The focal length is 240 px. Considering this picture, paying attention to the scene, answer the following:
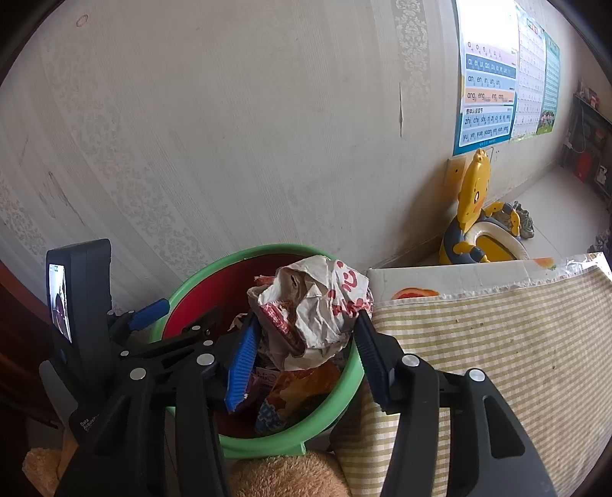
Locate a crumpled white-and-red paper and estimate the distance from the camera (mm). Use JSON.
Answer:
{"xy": [318, 306], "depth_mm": 109}

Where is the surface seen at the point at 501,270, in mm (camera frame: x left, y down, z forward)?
(-251, 17, 225)

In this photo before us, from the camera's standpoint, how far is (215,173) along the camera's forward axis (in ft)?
1.045

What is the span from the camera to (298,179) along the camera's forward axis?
0.385m

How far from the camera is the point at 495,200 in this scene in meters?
0.755

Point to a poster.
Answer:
(490, 84)

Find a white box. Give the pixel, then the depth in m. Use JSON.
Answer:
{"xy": [451, 279], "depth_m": 0.238}

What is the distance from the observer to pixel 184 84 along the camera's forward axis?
207 mm

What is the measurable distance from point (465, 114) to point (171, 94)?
611 millimetres

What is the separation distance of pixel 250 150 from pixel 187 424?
343 mm

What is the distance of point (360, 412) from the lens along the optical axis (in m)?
0.171

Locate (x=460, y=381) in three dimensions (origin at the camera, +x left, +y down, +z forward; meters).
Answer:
(-0.057, 0.046, 0.064)

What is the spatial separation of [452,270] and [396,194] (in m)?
0.307

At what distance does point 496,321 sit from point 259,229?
0.400 meters

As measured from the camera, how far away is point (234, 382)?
0.229ft

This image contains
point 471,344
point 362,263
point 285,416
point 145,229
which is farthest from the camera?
point 362,263

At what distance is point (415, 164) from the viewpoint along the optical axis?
1.506ft

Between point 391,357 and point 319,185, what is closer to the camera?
point 391,357

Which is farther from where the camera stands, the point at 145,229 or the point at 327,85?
the point at 145,229

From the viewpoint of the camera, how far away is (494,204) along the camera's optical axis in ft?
1.915
